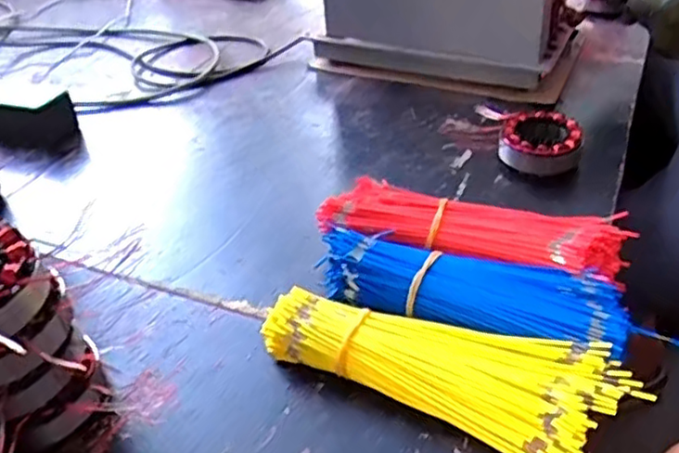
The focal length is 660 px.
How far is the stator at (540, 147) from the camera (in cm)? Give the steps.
Endpoints: (498, 143), (583, 143)
Actual size ≈ 9.3 cm
Apparent size = 583 - 498 = 85 px
Distance from the camera = focal length · actual size / apparent size = 660 · 9.3 / 85 = 72.2 cm
